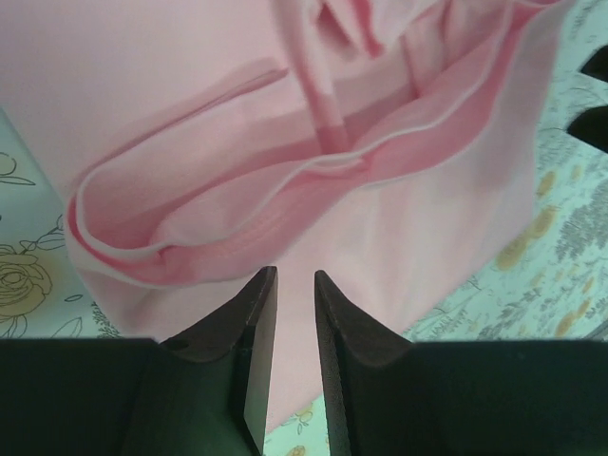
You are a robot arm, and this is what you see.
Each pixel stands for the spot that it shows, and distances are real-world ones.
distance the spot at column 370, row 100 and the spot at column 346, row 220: 6.1cm
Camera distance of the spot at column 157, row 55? 12.9cm
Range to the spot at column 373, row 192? 19.4cm
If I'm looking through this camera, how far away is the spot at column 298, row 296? 19.8cm
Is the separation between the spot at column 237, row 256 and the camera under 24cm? yes
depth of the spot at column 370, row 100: 18.0cm
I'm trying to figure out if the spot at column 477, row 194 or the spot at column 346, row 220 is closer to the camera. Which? the spot at column 346, row 220
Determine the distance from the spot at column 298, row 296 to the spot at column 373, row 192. 6.8cm
